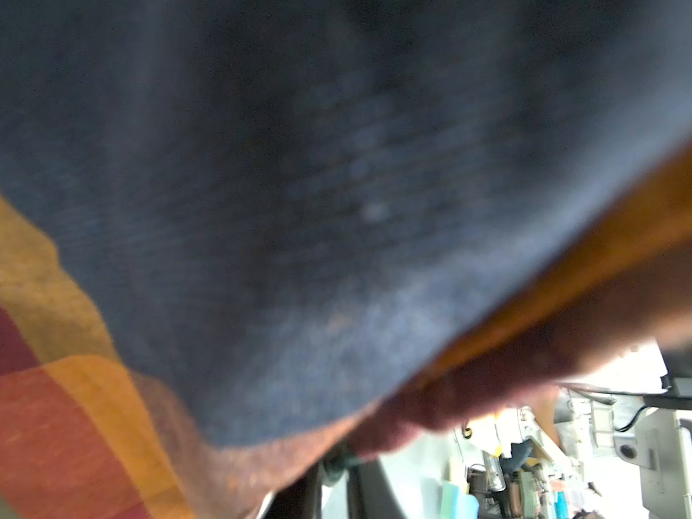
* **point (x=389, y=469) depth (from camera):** 44.7 centimeters.
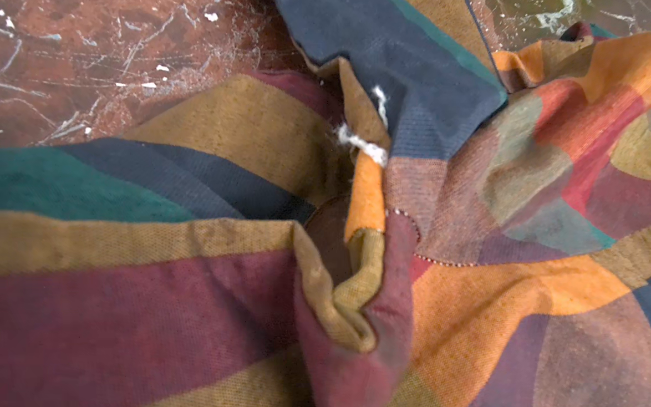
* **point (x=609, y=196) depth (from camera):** 20.4 centimeters.
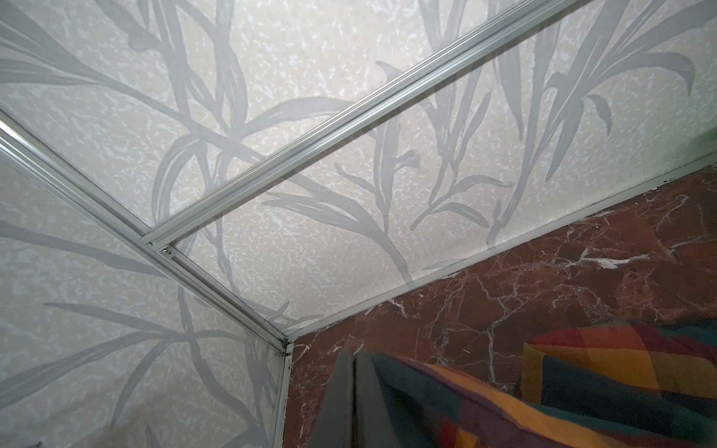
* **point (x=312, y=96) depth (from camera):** 38.5 centimeters.
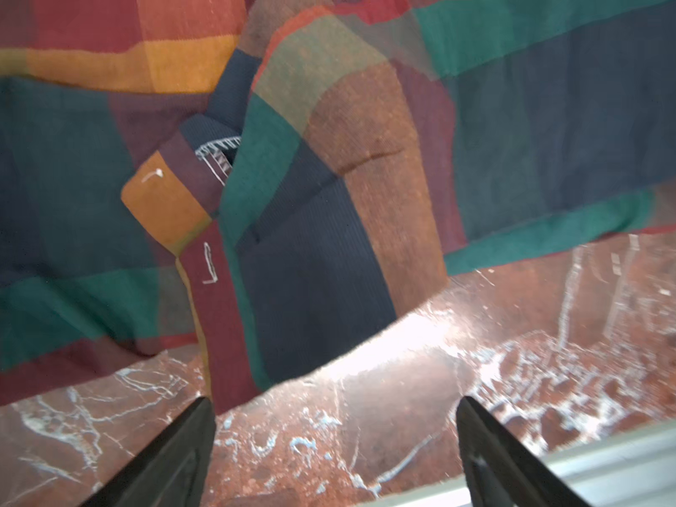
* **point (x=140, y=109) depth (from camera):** 13.6 centimeters.
